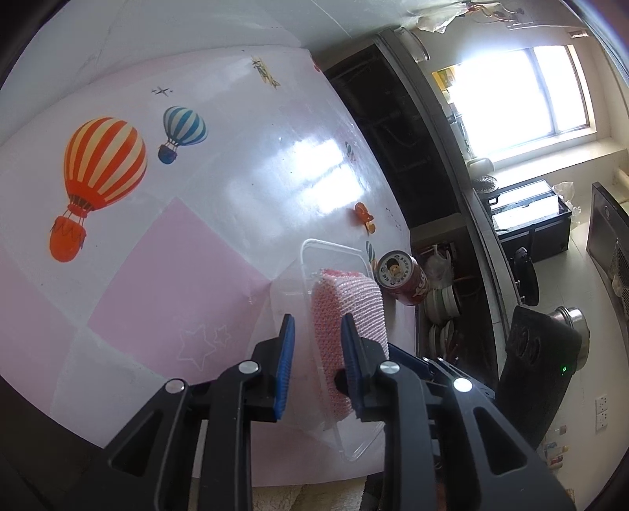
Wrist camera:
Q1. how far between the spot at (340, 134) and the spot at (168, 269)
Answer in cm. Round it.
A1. 41 centimetres

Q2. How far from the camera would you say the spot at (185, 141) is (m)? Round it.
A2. 0.14 metres

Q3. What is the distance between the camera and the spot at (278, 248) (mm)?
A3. 202 millimetres

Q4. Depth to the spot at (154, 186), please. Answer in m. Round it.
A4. 0.12 metres

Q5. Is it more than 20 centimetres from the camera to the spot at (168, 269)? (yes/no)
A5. No

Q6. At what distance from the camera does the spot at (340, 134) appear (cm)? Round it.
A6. 42 centimetres

